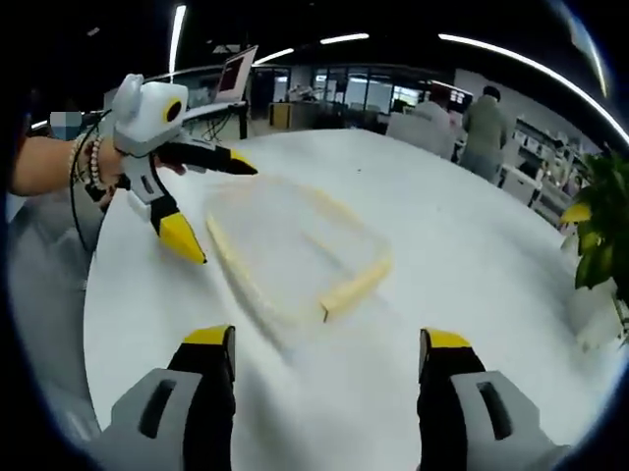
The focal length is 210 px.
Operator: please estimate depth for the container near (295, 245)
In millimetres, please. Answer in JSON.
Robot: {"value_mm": 249}
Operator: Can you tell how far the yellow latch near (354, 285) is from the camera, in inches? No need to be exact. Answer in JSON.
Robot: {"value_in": 8}
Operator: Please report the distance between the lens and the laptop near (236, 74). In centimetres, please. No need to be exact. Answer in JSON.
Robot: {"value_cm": 60}
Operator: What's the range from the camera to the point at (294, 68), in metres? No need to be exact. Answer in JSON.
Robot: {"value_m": 4.43}
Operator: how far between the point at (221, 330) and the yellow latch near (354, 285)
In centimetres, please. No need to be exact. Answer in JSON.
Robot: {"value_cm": 14}
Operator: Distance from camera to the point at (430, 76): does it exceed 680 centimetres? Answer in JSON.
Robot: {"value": false}
